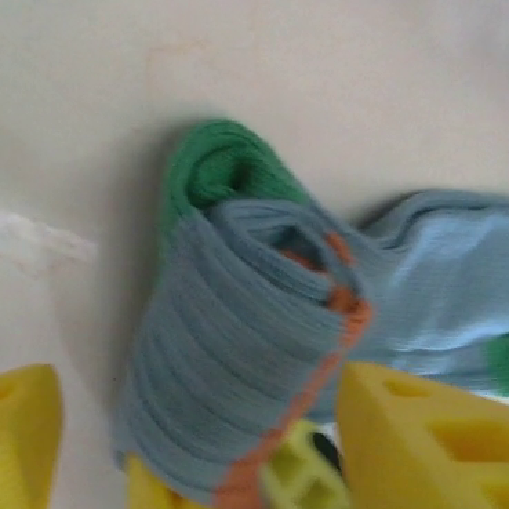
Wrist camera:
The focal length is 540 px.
Distance of the grey-blue ribbed knit sock @ [243, 316] from the lens?
A) 11 centimetres
B) 23 centimetres
-> A) 11 centimetres
Sideways adjustment for the grey-blue ribbed knit sock @ [243, 316]?
-> 1 centimetre to the right
